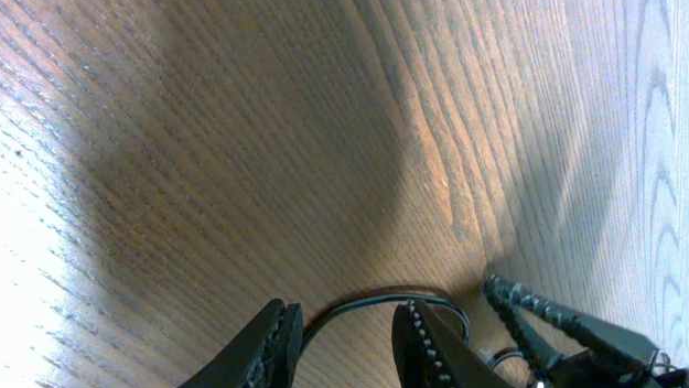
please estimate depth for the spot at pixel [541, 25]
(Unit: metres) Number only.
0.201
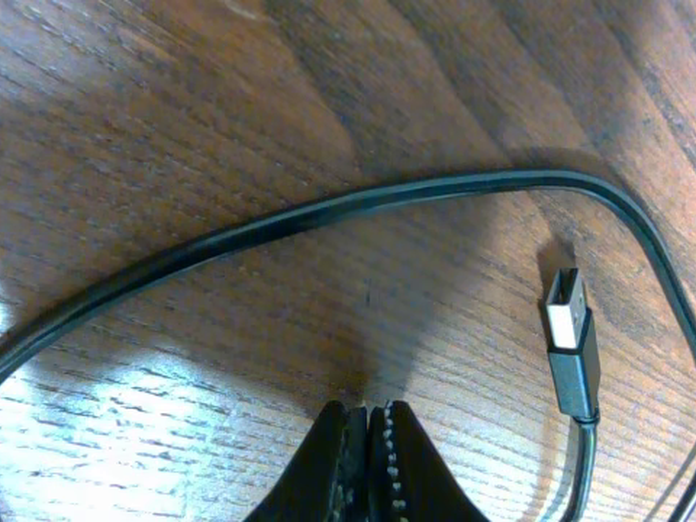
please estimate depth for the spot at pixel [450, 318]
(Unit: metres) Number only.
0.096
